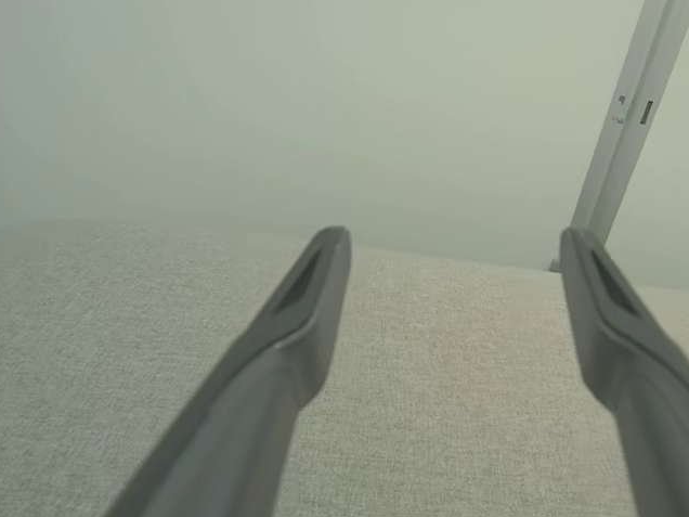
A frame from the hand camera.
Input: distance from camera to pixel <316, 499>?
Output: 278 millimetres.
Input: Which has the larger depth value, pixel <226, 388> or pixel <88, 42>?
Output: Pixel <88, 42>.
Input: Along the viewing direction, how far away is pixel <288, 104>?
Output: 731 millimetres.
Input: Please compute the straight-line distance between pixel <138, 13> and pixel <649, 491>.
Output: 776 millimetres.
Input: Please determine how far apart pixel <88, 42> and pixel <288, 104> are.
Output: 264 millimetres.
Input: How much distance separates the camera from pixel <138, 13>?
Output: 693 millimetres.
